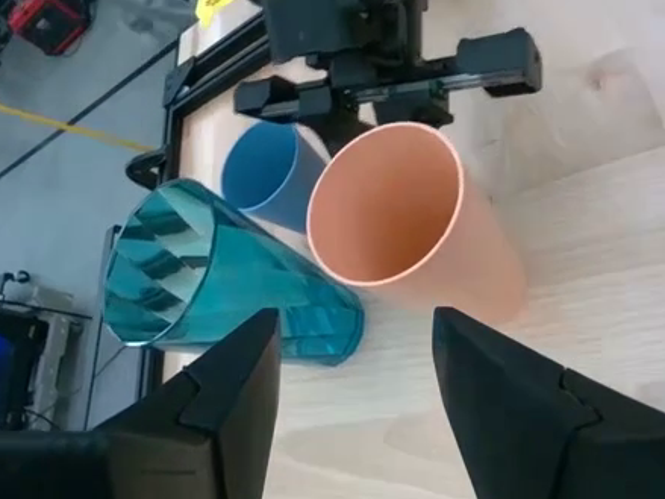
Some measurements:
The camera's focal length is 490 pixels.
Prompt: How much distance separates the camera from point (x=526, y=487) in mm? Return JSON.
Response: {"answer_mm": 70}

Prompt: How much distance separates the camera from point (x=259, y=37) in mm? Return JSON.
Response: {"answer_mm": 614}

Prompt: How much distance separates the camera from point (x=226, y=125) in mm? Return JSON.
Response: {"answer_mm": 609}

Prompt: How much distance separates the camera from point (x=499, y=149) in mm? Return JSON.
Response: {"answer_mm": 383}

